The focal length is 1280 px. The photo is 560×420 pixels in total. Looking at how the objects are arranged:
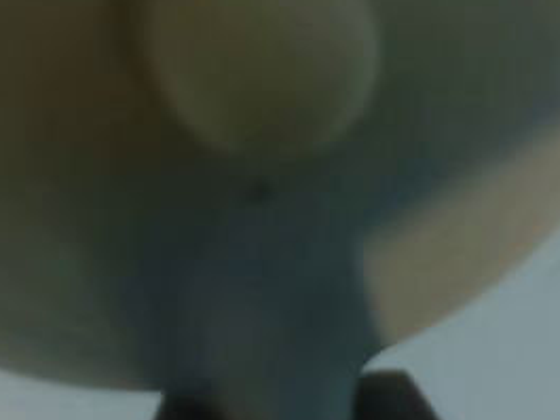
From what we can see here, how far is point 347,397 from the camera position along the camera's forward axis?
0.112 metres

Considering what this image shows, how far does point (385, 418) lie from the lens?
0.349ft

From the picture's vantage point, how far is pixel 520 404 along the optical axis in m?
0.511

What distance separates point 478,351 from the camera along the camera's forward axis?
20.04 inches
